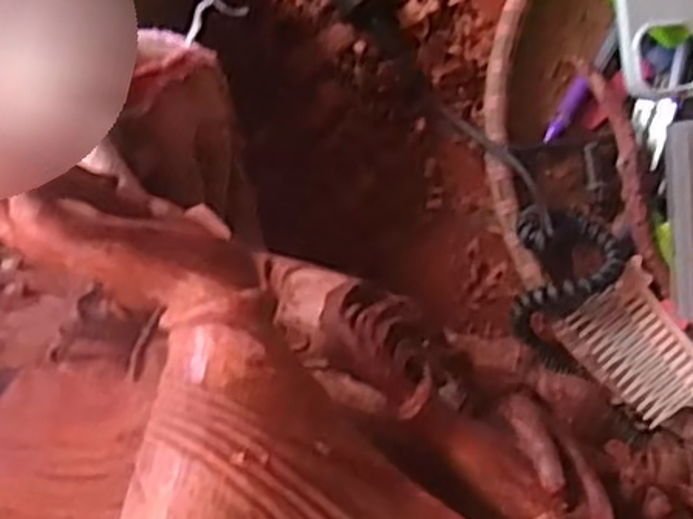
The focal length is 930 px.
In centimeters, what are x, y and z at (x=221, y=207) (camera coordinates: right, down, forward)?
(-5.0, -2.1, 39.4)

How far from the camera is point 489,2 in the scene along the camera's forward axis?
484mm

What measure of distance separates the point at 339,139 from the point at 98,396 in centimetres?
28.7

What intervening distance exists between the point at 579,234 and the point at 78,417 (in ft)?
1.018

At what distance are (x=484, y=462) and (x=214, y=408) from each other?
0.073 metres

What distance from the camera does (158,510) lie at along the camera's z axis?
0.591 ft

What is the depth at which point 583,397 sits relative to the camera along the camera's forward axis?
1.057 ft

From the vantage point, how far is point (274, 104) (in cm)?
47.6

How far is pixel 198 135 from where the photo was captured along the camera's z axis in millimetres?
361

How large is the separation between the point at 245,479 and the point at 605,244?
1.029 ft

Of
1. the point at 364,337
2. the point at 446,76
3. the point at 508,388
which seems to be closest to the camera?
the point at 364,337

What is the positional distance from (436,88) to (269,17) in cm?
9.0

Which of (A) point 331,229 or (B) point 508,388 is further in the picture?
(A) point 331,229

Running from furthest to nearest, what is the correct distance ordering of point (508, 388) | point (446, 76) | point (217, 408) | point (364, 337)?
point (446, 76)
point (508, 388)
point (364, 337)
point (217, 408)

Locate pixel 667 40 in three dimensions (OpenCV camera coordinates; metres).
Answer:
(0.161, -0.110, 0.452)

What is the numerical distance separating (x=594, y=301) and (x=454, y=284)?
0.073m

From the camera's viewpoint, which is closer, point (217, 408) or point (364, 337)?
point (217, 408)

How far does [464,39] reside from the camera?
1.575ft

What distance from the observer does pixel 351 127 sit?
474 millimetres

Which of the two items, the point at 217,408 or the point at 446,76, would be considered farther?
the point at 446,76

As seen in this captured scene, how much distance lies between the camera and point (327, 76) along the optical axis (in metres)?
0.473

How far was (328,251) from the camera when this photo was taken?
18.71 inches

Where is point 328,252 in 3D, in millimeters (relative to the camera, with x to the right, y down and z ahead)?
(-8, -3, 475)
